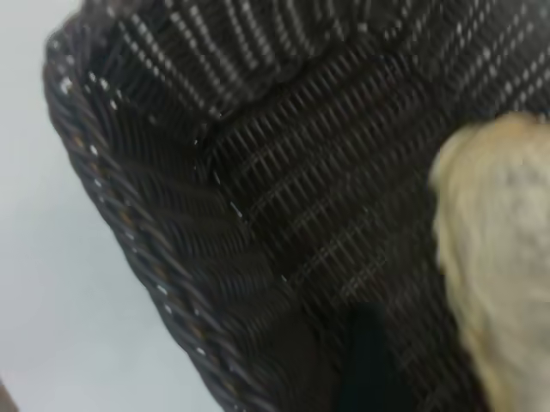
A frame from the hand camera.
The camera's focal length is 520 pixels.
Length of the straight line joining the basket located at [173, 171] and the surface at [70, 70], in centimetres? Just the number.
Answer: 6.0
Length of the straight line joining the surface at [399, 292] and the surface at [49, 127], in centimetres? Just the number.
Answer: 21.3
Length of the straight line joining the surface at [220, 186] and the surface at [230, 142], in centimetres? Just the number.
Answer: 2.6
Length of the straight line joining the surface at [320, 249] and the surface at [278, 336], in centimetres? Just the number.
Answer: 6.9
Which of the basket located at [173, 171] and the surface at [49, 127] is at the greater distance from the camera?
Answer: surface at [49, 127]
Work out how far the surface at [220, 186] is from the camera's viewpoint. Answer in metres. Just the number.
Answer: 0.282
